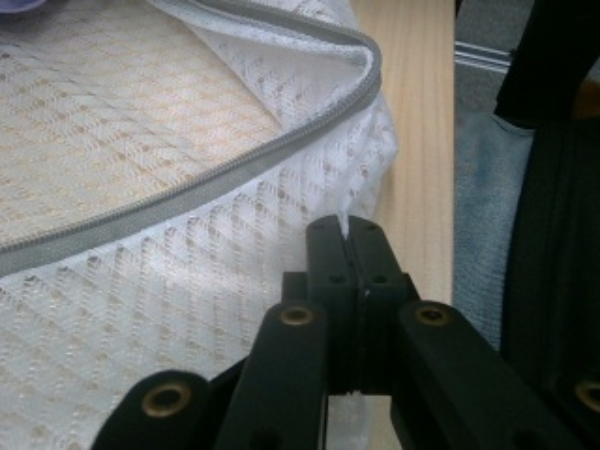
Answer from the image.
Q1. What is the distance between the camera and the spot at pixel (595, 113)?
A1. 13.8 inches

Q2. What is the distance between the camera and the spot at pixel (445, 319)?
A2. 2.7 inches

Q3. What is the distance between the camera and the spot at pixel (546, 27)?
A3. 12.3 inches

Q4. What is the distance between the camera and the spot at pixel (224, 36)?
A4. 6.7 inches

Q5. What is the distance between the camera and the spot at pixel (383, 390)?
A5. 3.0 inches

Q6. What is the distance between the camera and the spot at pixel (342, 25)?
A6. 6.1 inches

